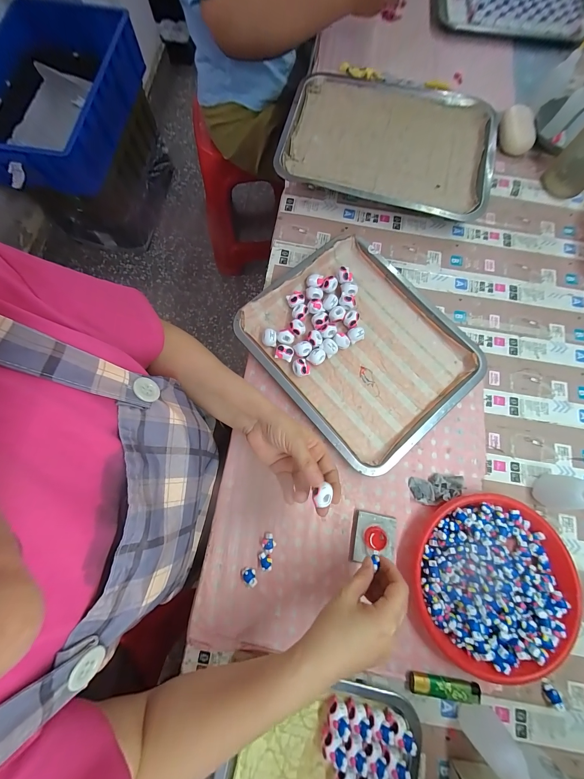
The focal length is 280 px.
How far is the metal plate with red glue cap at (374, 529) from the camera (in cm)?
37.2
